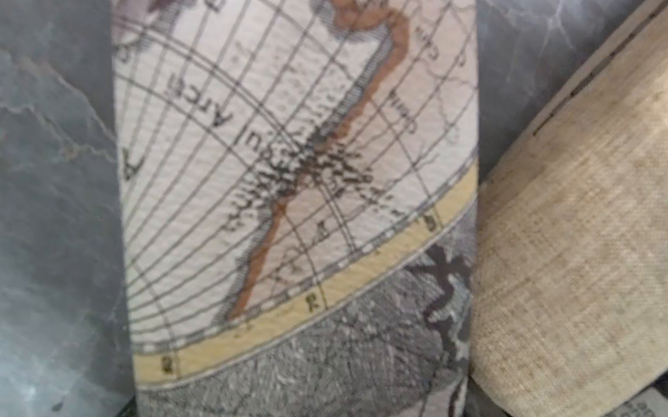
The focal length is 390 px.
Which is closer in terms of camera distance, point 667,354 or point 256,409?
point 256,409

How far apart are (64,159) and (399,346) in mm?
79

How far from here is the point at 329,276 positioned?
64 mm

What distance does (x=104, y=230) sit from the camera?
87mm

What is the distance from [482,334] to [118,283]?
8.3 cm

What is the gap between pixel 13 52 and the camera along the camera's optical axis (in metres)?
0.076

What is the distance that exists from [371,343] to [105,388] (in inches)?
2.75

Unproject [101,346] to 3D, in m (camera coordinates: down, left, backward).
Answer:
(0.031, 0.056, -0.092)

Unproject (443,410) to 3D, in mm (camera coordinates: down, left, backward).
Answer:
(33, -19, -72)

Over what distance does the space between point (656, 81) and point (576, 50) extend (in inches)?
1.31

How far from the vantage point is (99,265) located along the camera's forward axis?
0.088 m

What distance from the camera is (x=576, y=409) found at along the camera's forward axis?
91mm

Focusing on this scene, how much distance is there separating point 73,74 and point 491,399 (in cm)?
11.3

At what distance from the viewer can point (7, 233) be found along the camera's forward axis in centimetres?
8.2

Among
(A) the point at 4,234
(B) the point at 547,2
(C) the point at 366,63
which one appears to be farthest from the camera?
(B) the point at 547,2

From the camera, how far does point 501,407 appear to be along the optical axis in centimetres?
9.3

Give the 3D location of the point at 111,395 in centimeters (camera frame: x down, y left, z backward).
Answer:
(4.2, 5.4, -9.5)

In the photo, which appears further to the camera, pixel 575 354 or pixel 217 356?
pixel 575 354

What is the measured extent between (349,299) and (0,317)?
0.265ft

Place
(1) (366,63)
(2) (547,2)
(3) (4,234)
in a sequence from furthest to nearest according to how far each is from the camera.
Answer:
(2) (547,2), (3) (4,234), (1) (366,63)

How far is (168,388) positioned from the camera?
62 mm

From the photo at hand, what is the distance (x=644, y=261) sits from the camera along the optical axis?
87 mm

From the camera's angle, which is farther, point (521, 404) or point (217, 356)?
point (521, 404)
